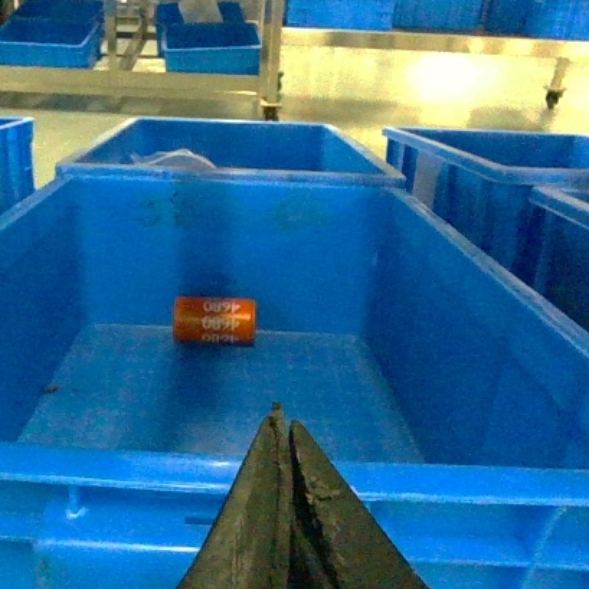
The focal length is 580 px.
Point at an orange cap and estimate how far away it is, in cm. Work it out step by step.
Location: (203, 320)
Opposite edges: (175, 319), (255, 322)
Apparent size = sqrt((255 - 175)^2 + (322 - 319)^2) = 80 px
True size ≈ 7.6 cm
Depth = focal length * true size / apparent size = 580 * 7.6 / 80 = 55.1 cm
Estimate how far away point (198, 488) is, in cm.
15.9
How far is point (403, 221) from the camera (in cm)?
48.5
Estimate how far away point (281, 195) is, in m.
0.545
